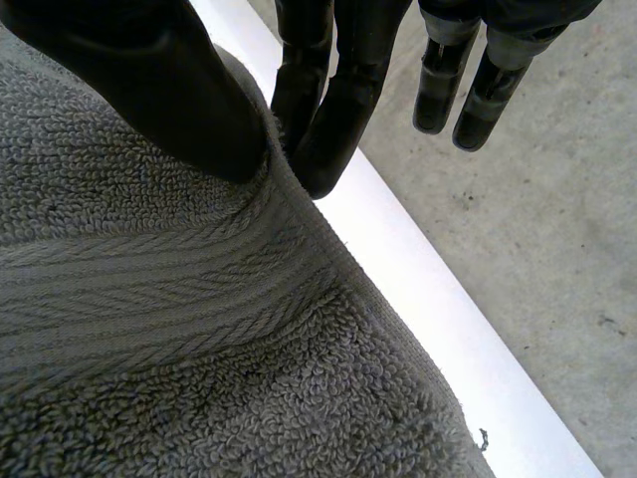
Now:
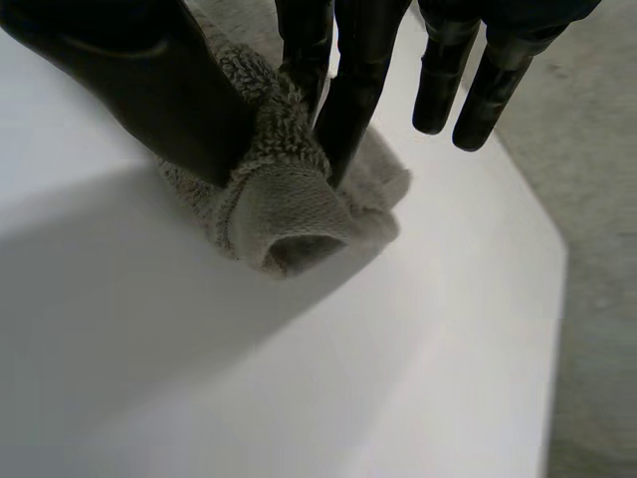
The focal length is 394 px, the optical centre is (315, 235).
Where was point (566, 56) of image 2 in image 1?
[624, 310]
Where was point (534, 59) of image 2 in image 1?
[582, 307]
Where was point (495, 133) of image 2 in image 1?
[540, 391]
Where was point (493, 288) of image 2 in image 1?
out of view
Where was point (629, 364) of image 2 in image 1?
out of view
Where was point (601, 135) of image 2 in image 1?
out of view
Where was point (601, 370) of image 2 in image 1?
out of view
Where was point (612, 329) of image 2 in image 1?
out of view
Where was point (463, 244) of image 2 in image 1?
out of view
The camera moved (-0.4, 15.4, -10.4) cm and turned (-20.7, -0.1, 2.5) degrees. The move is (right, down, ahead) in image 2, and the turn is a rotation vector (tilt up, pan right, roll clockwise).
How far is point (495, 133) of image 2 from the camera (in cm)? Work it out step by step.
Match in image 1: (540, 391)
Lens distortion: small
With the camera's turn undone = (540, 391) rotated by (20.7, 0.1, -2.5) degrees = (529, 232)
Disparity in y = 232 − 133 = 99 px
Pixels from centre = 232 − 235 = -3 px
Depth = (focal length × move down − pixels from centre × move ahead) ÷ disparity = (394 × 15.4 − (-3) × (-10.4)) ÷ 99 = (6067.6 − 31.2) ÷ 99 = 6036.4 ÷ 99 = 61.0 cm
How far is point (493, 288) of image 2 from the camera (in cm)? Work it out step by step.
Match in image 1: out of view, so can't triangulate
Depth by eye ≈ 38.2 cm
